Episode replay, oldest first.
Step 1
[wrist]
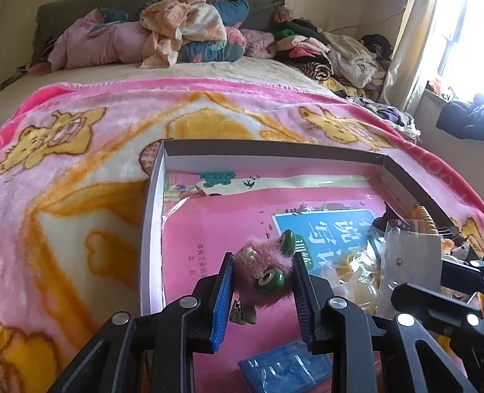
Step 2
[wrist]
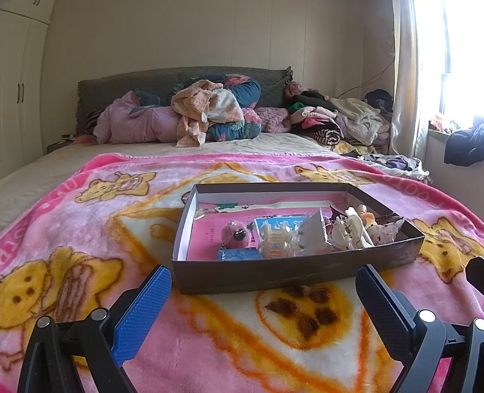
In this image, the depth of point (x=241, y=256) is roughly 22.2 centimetres.
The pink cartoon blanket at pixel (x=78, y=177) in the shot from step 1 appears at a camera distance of 20.3 centimetres.
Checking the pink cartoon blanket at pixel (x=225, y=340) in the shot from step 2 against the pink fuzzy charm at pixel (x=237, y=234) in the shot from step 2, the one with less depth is the pink cartoon blanket.
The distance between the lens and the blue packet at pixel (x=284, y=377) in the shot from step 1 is 8.0 centimetres.
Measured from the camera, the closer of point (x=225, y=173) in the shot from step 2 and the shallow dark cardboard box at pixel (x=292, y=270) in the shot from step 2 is the shallow dark cardboard box at pixel (x=292, y=270) in the shot from step 2.
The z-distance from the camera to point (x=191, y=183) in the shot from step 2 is 52.0 centimetres.
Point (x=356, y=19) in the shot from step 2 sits 191.6 centimetres from the camera.
